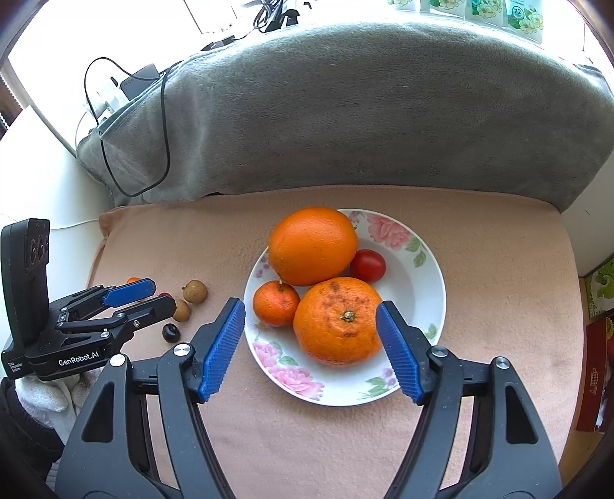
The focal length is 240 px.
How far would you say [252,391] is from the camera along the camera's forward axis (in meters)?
0.192

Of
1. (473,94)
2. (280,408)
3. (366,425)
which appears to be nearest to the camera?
(473,94)

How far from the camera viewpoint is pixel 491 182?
19.3 centimetres

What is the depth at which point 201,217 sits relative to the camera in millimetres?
321

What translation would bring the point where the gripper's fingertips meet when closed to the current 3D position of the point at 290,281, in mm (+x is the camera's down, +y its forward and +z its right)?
(-5, 59, -15)

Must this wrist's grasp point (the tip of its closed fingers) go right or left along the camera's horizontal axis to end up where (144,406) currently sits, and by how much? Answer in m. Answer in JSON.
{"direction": "left", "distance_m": 0.062}

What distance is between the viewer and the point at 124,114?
0.186 m

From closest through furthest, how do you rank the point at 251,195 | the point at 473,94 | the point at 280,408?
the point at 473,94, the point at 280,408, the point at 251,195

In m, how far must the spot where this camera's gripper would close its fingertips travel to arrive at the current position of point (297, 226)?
0.069

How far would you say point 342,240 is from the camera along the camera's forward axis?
17.7 cm

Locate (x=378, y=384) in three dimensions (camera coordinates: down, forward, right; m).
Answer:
(0.108, 0.150, 0.053)

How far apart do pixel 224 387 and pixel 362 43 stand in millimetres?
321

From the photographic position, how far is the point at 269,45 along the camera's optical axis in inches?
5.12

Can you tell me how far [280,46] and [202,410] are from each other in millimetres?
345

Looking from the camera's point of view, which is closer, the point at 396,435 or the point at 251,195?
the point at 396,435

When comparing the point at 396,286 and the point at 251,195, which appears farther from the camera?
the point at 251,195

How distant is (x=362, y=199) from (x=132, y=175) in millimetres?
375

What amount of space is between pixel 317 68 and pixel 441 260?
0.199 m

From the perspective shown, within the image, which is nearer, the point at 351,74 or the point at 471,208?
the point at 351,74

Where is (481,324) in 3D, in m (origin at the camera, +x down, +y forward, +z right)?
(0.076, 0.165, 0.159)

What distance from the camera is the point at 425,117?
0.507 ft

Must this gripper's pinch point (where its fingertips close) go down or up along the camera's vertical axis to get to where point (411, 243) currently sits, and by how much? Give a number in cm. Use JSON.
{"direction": "up", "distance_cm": 3.6}

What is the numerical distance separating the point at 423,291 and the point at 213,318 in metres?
0.219

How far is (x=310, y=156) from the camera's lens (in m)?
0.218

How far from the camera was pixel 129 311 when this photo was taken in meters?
0.129

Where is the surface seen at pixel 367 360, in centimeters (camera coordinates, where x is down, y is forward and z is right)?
(9.6, 17.2, 4.8)

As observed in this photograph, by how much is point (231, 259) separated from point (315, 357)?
0.163 meters
